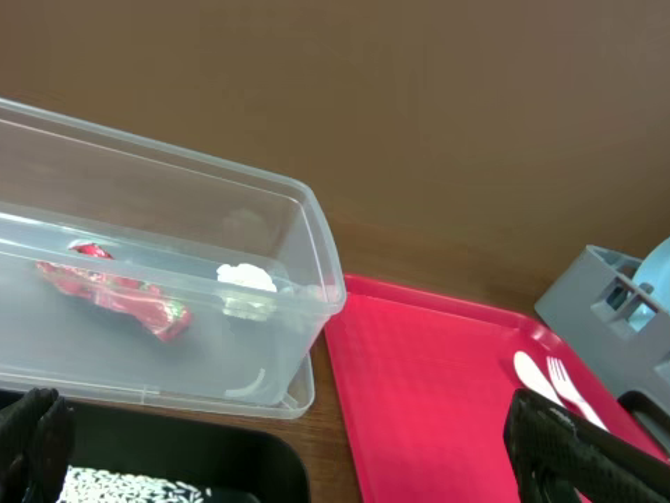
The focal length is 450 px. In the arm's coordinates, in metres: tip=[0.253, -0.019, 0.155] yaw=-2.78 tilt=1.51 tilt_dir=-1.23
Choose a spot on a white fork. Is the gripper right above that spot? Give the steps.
White fork: pixel (563, 384)
Going straight down, the gripper lands: below the picture
Offset right in the picture ~ 0.335 m
Offset up in the picture ~ 0.253 m
Picture right, in the arm's axes = (cos(yaw), sin(yaw)) = (cos(-2.78), sin(-2.78)) = (-0.935, -0.354)
Picture up, in the arm's axes = (-sin(yaw), cos(yaw)) = (0.354, -0.935)
Move = offset right * picture right + offset up * picture up = 0.335 * (-0.935, -0.354) + 0.253 * (0.354, -0.935) = (-0.224, -0.355) m
Goal = tip + move = (0.253, -0.019) + (-0.224, -0.355) = (0.029, -0.374) m
Length of the move = sqrt((-0.224)**2 + (-0.355)**2) = 0.420 m
Lined up (within 0.02 m)? 0.420 >= 0.02, so no
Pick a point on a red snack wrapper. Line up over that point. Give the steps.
Red snack wrapper: pixel (119, 294)
Going straight down, the gripper lands: below the picture
Offset right in the picture ~ -0.065 m
Offset up in the picture ~ 0.126 m
Picture right, in the arm's axes = (cos(yaw), sin(yaw)) = (cos(-2.78), sin(-2.78)) = (-0.935, -0.354)
Picture up, in the arm's axes = (-sin(yaw), cos(yaw)) = (0.354, -0.935)
Move = offset right * picture right + offset up * picture up = -0.065 * (-0.935, -0.354) + 0.126 * (0.354, -0.935) = (0.105, -0.095) m
Goal = tip + move = (0.253, -0.019) + (0.105, -0.095) = (0.358, -0.114) m
Length of the move = sqrt(0.105**2 + (-0.095)**2) = 0.142 m
Lined up before moving (within 0.02 m)? 0.142 >= 0.02, so no
